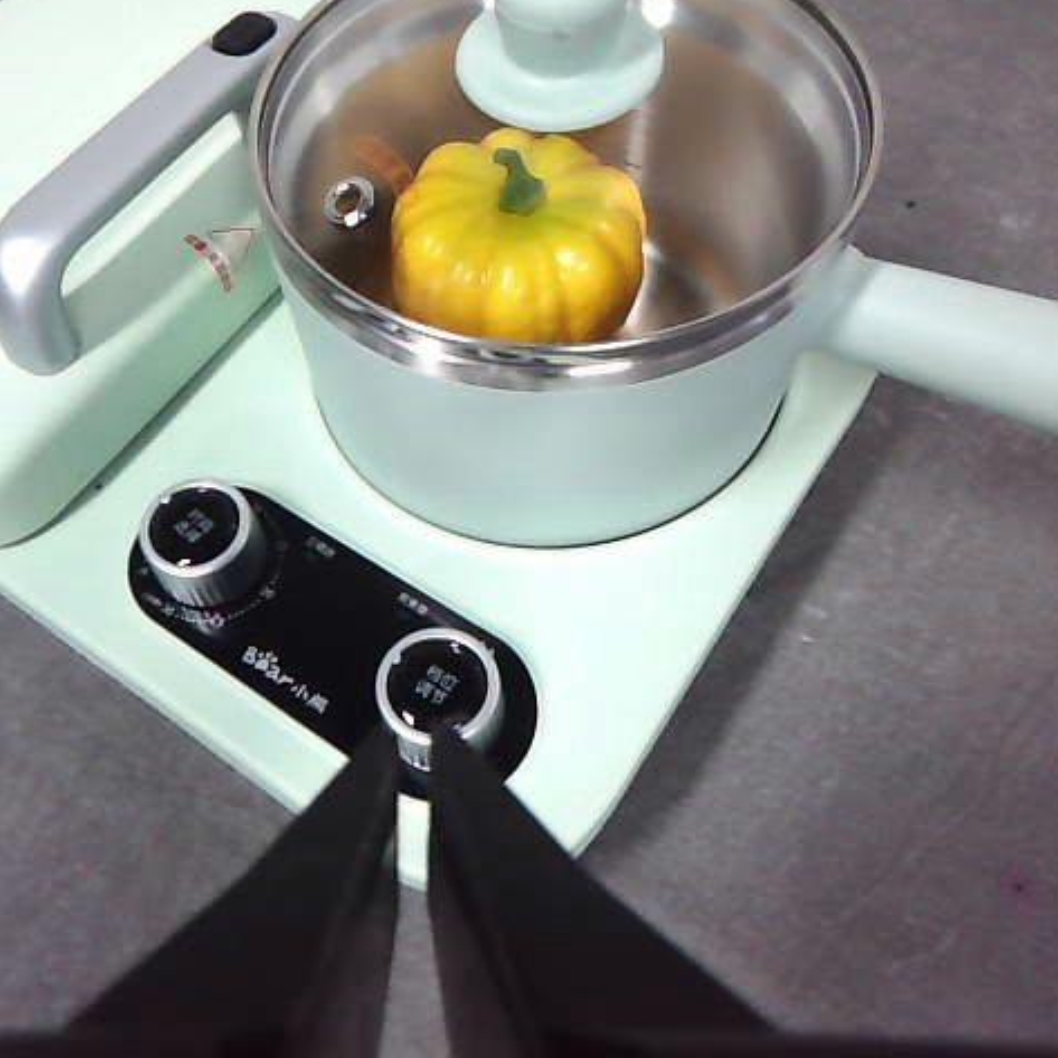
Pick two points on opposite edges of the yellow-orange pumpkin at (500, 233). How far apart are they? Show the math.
Real size ≈ 7.5 cm
Edge pixels: (390, 222), (641, 247)
Size in the image = √((641 − 390)² + (247 − 222)²) = 252 px
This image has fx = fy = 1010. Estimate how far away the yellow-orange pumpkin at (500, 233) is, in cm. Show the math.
Distance = focal length × real size ÷ size in the image = 1010 × 7.5 ÷ 252 = 30.1 cm
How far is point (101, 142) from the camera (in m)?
0.294
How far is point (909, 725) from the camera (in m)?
0.320
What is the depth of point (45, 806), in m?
0.330
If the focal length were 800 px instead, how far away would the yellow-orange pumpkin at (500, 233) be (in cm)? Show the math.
Distance = focal length × real size ÷ size in the image = 800 × 7.5 ÷ 252 = 23.8 cm
